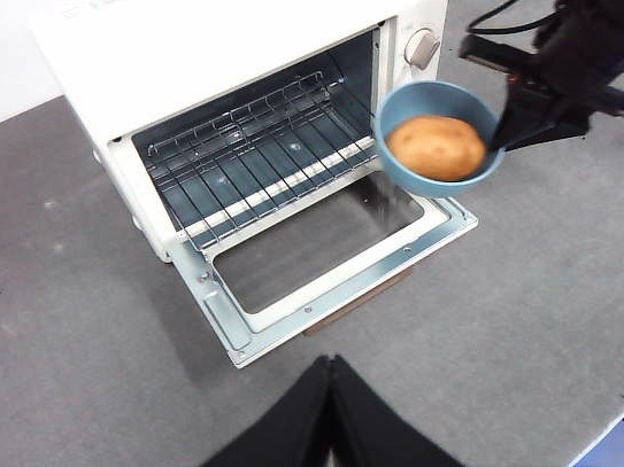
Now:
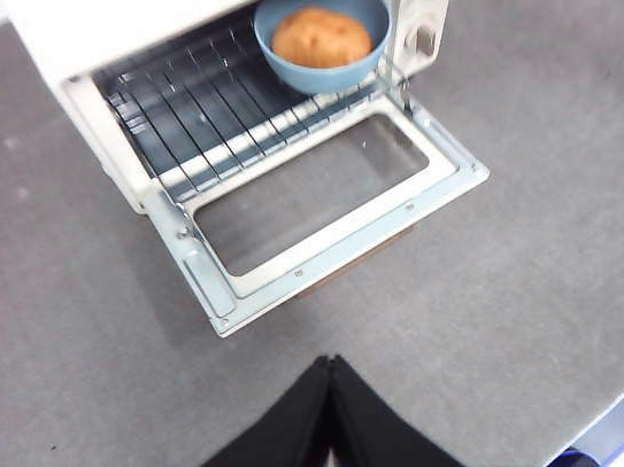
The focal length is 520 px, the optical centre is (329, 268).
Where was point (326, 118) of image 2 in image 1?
[332, 177]
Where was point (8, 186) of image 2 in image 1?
[46, 241]
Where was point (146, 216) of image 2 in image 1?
[171, 263]
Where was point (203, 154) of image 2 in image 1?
[225, 209]
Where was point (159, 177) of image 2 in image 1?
[185, 229]
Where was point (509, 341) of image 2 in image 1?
[505, 372]
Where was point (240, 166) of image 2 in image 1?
[256, 219]
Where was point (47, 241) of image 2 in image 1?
[80, 289]
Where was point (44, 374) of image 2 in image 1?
[72, 408]
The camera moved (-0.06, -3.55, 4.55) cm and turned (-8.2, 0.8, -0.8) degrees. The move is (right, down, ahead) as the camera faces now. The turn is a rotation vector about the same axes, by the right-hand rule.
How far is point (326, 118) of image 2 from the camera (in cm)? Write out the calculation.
In image 1: (332, 177)
Lens distortion: small
Corrected for the turn = (332, 177) rotated by (8.2, -0.8, 0.8) degrees = (327, 98)
Disparity in y = 98 - 118 = -20 px
Pixels from centre = 98 - 268 = -170 px
Depth = (focal length · move down - pixels from centre · move ahead) / disparity = (520 · (-3.55) - (-170) · 4.55) / (-20) = (-1846 - (-773.5)) / (-20) = -1072.5 / (-20) = 53.6 cm
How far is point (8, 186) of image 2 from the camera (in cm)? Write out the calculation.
In image 1: (46, 241)
Lens distortion: small
Corrected for the turn = (46, 241) rotated by (8.2, -0.8, 0.8) degrees = (32, 161)
Disparity in y = 161 - 186 = -25 px
Pixels from centre = 161 - 268 = -107 px
Depth = (focal length · move down - pixels from centre · move ahead) / disparity = (520 · (-3.55) - (-107) · 4.55) / (-25) = (-1846 - (-486.85)) / (-25) = -1359.15 / (-25) = 54.4 cm
